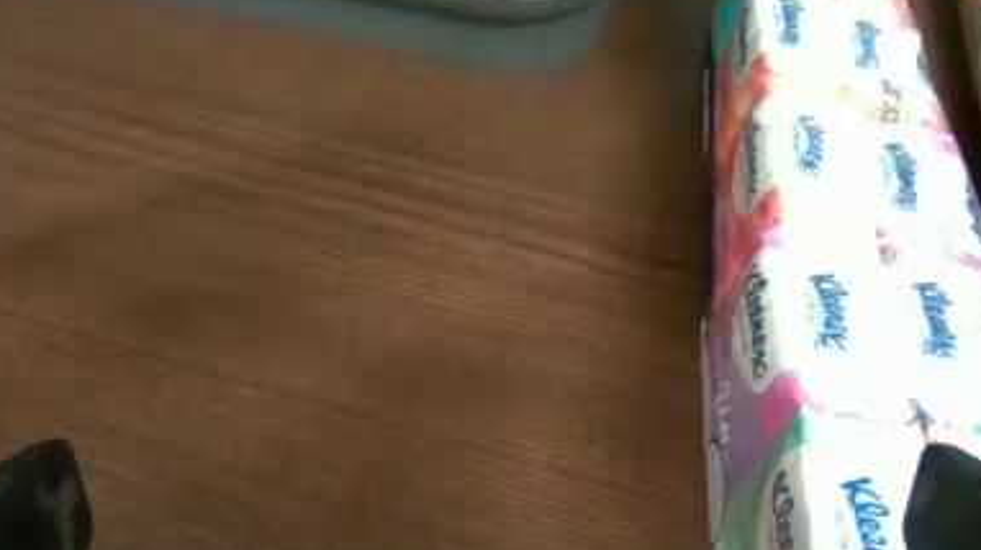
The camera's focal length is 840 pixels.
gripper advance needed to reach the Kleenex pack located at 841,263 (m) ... 0.106
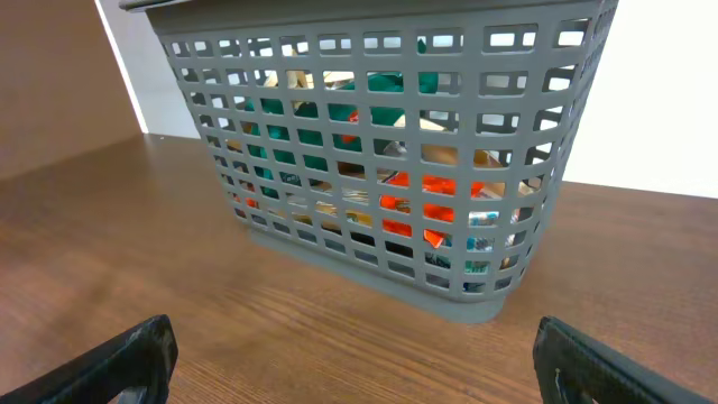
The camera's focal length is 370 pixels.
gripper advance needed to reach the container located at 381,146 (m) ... 0.190
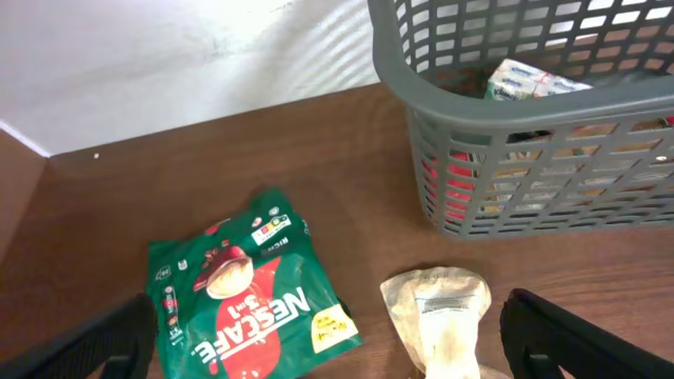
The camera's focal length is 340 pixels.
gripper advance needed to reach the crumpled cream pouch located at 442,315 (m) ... 0.180
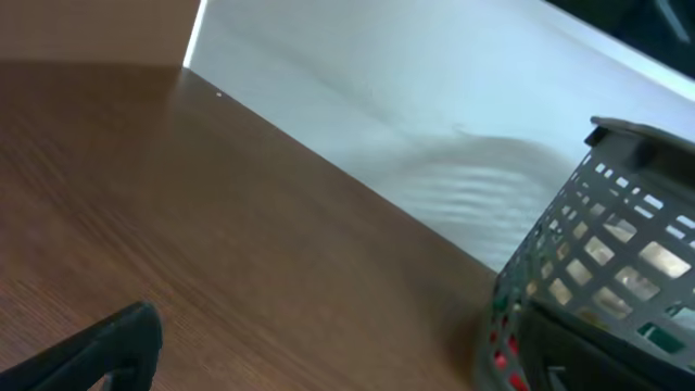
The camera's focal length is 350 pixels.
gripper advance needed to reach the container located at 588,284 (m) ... 0.141
